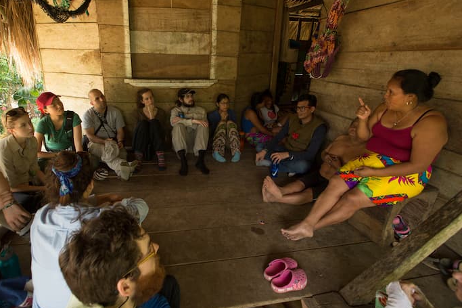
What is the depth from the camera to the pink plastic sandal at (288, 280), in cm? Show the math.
Edge pixels: (270, 284), (307, 277)
Actual span parallel to the image plane ~ 25.0 cm
Span in pixels = sqrt((307 - 270)**2 + (284 - 277)**2) = 38 px
Focal length ~ 250 px
Depth = focal length * actual span / span in pixels = 250 * 25.0 / 38 = 164.5 cm
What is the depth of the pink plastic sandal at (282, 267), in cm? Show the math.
Edge pixels: (263, 276), (296, 260)
Actual span parallel to the image plane ~ 25.3 cm
Span in pixels = sqrt((296 - 263)**2 + (276 - 260)**2) = 37 px
Depth = focal length * actual span / span in pixels = 250 * 25.3 / 37 = 170.9 cm
